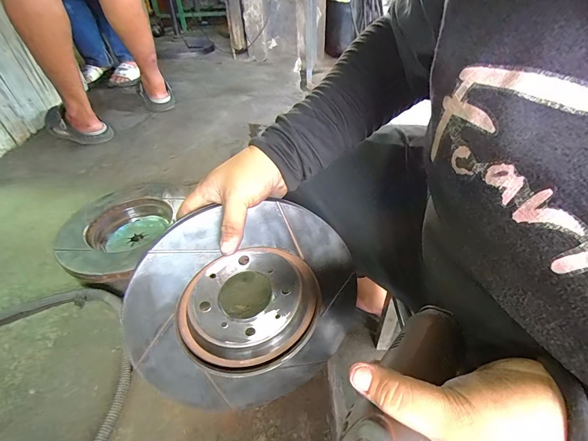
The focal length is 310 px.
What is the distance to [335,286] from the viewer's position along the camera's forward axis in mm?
366

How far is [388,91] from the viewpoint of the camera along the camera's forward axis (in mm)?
321

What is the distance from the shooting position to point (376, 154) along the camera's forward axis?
0.407 meters

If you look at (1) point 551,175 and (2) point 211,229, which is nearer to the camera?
(1) point 551,175

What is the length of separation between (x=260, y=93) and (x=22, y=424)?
1.238 m

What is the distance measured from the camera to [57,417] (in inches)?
15.08

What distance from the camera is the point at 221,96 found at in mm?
1248

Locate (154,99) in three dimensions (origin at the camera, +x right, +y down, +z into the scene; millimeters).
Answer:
(-520, -454, 1145)

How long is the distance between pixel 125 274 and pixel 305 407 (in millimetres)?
355

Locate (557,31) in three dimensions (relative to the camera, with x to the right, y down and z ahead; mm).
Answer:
(114, -82, 133)

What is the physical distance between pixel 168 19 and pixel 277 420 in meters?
2.620

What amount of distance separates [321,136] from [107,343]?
1.418 ft

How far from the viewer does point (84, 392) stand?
405mm

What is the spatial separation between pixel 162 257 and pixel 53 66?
898 mm

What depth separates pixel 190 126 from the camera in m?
1.033

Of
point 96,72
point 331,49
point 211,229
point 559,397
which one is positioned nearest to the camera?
point 559,397

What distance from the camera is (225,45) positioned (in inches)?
71.11

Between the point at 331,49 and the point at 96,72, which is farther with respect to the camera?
the point at 331,49

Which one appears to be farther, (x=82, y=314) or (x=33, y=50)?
(x=33, y=50)

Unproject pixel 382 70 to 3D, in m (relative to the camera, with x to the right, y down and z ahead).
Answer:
(0.092, -0.155, 0.318)

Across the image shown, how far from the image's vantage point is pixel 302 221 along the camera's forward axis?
32.6 centimetres

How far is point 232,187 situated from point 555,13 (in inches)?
9.03

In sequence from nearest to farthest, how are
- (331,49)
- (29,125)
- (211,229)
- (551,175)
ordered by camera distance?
(551,175)
(211,229)
(29,125)
(331,49)
